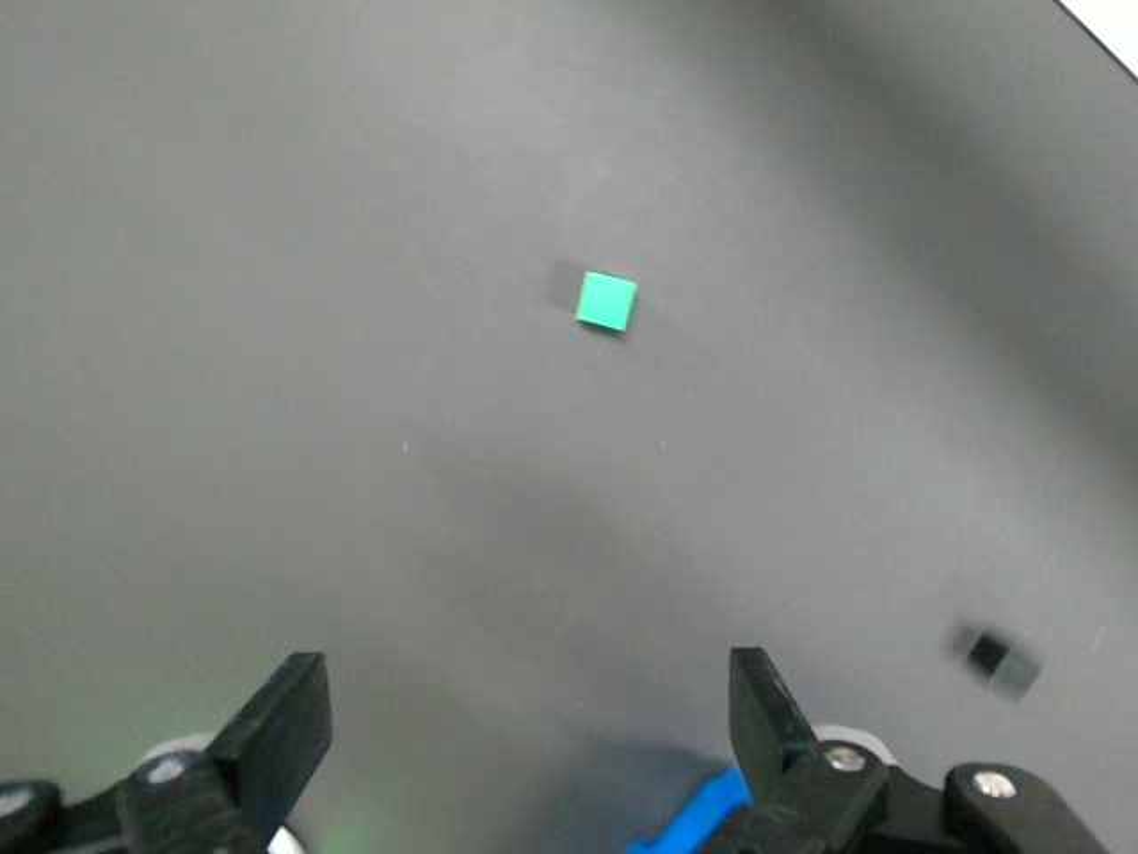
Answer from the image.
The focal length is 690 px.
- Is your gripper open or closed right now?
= It is open, with its two fingers spread apart.
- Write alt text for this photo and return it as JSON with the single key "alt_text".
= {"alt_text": "Robot gripper camera view of a small green cube and a small dark cube on a grey surface, with black gripper fingers at the bottom edge"}
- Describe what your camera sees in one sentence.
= A small green cube and a small dark cube with a grey side sit on a plain grey surface, with two black gripper fingers and a bit of bright blue at the bottom of the view.
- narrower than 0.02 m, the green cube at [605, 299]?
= no
